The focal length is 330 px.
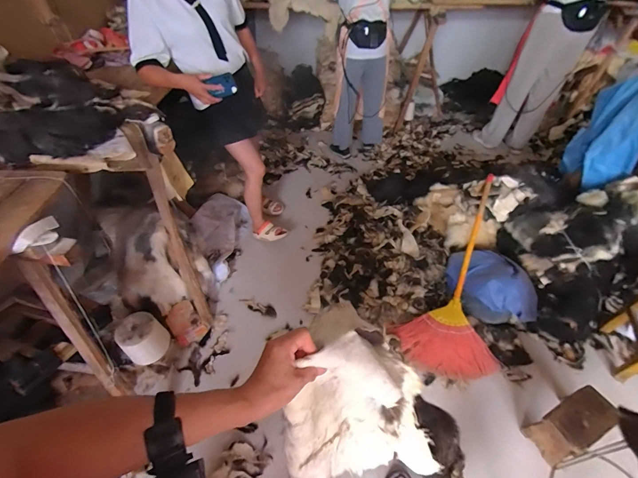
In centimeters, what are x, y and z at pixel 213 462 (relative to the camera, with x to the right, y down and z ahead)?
(-36.2, 76.5, 112.6)

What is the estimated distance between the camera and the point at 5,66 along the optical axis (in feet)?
4.056

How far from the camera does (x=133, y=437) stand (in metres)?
0.338

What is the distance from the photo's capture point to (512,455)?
113.4 cm

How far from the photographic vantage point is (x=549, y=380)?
127.4cm

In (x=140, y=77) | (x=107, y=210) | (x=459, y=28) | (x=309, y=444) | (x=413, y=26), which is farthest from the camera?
(x=413, y=26)

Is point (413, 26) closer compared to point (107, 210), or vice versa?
point (107, 210)

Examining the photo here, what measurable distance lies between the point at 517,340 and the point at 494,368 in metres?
0.204

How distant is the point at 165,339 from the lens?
1.278 m

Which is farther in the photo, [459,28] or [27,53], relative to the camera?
[459,28]

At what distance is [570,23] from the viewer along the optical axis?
5.367 ft

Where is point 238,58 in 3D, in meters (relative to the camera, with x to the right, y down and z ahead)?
(-0.321, -0.725, 1.320)

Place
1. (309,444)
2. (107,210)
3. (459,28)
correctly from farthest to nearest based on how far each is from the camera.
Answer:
(459,28) > (107,210) > (309,444)

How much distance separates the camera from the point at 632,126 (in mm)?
1328

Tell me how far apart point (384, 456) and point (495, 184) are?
4.146 ft

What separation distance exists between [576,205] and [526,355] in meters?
0.673

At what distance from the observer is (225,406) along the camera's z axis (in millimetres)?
379

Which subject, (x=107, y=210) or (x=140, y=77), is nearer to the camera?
(x=140, y=77)

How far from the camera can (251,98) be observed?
1565 millimetres

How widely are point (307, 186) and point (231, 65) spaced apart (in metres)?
0.924

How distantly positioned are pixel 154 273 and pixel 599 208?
1.846 metres

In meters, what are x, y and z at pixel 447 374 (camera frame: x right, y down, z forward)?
(0.508, 0.537, 1.303)

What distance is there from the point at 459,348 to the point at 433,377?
0.155 metres
